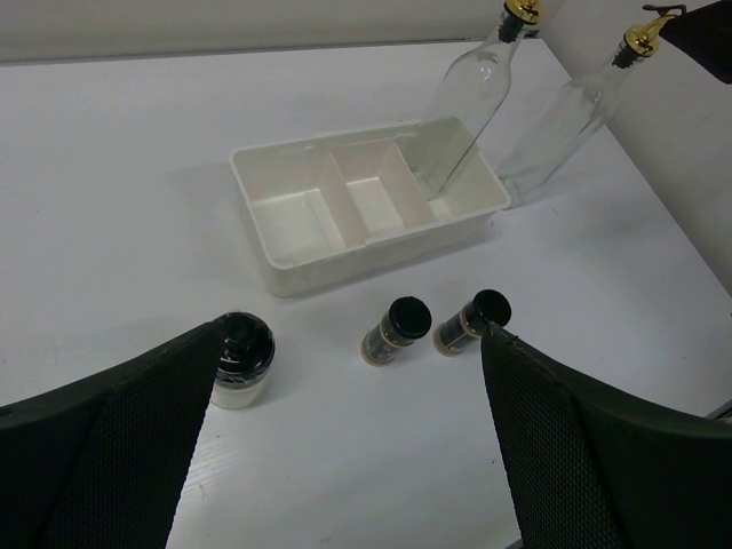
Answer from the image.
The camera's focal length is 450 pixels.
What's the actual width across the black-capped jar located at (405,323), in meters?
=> 0.035 m
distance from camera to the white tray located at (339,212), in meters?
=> 0.533 m
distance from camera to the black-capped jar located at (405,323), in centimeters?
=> 40.2 cm
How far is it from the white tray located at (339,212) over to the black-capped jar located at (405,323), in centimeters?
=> 18.9 cm
